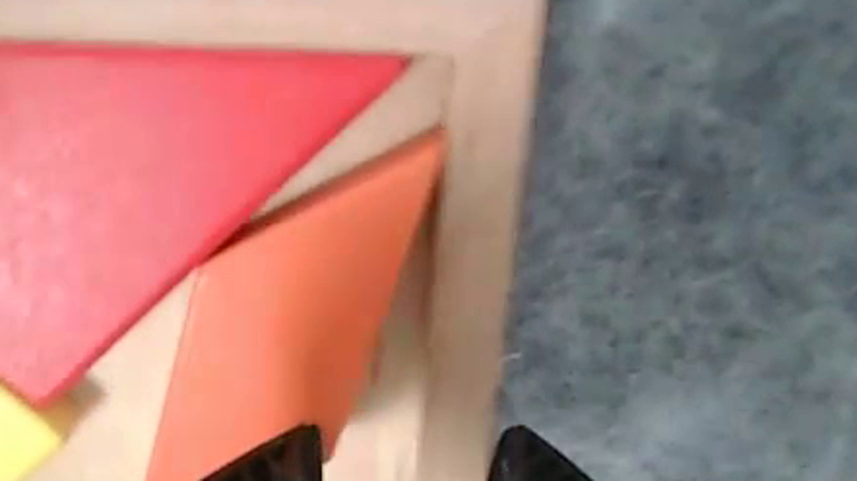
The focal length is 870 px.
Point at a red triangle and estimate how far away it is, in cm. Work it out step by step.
Pixel: (24, 189)
Edge pixels: (59, 393), (71, 44)
Apparent span = sqrt((71 - 59)**2 + (393 - 44)**2) = 349 px
Real span ~ 4.9 cm
Distance from the camera = focal length * real span / apparent span = 870 * 4.9 / 349 = 12.2 cm
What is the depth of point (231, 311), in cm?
12.2
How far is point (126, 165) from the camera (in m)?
0.113
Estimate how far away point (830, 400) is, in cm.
13.2
